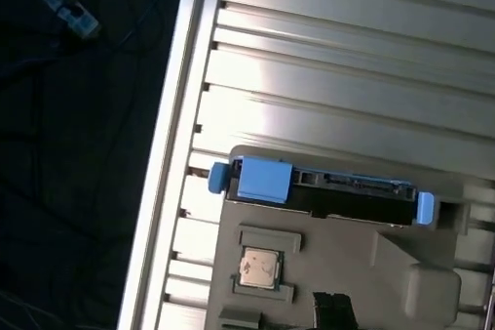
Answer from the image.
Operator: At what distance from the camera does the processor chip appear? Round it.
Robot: Approximately 34 centimetres.
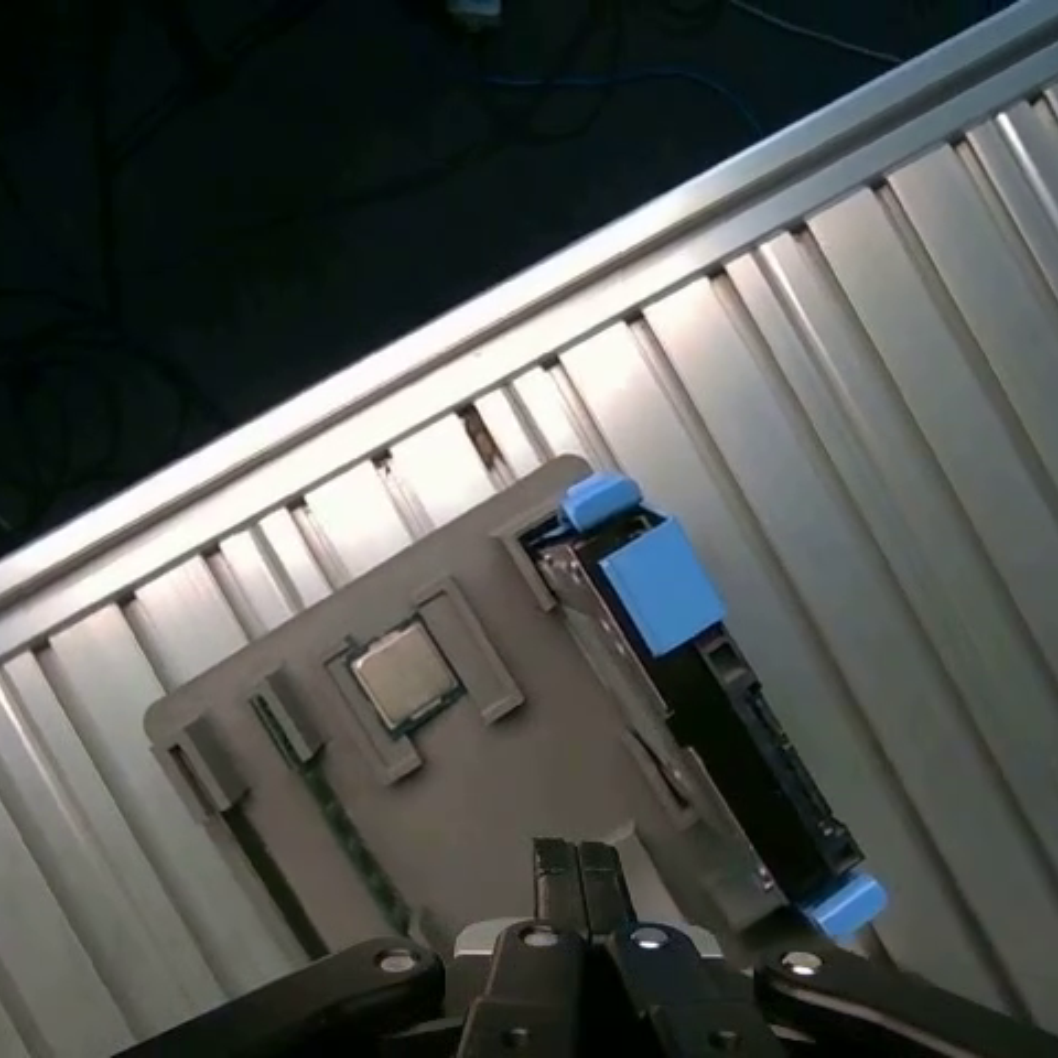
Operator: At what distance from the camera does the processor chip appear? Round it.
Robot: Approximately 34 centimetres.
